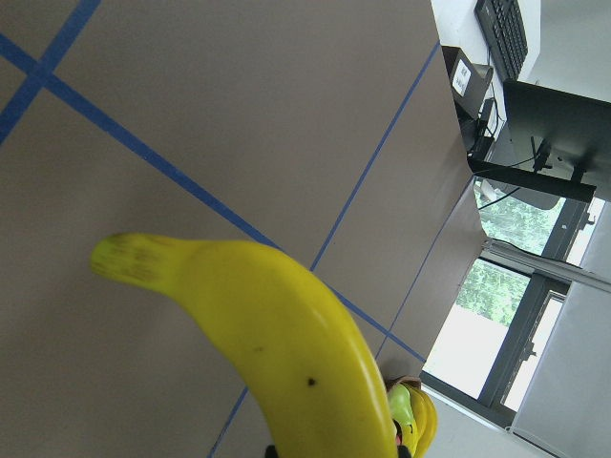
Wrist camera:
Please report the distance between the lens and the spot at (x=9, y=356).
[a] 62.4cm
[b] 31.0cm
[b] 31.0cm
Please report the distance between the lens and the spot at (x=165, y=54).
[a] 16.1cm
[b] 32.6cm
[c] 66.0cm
[b] 32.6cm
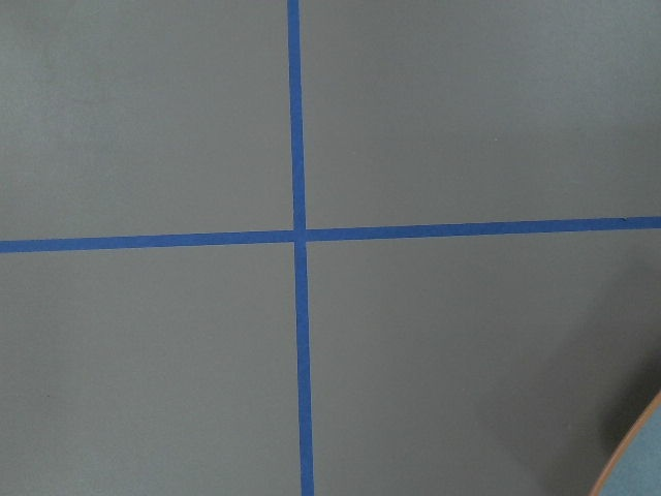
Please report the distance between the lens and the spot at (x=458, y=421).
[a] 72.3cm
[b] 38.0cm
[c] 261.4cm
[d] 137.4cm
[b] 38.0cm
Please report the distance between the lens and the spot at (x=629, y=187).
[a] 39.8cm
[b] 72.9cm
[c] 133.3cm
[a] 39.8cm
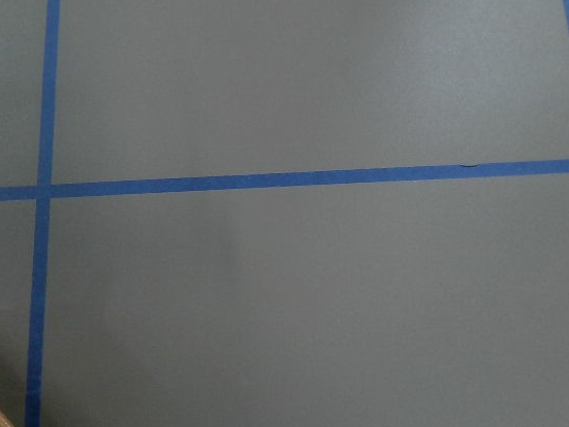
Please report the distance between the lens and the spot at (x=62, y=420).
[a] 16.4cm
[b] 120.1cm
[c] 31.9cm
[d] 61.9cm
[c] 31.9cm
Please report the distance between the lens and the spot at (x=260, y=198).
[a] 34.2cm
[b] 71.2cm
[a] 34.2cm
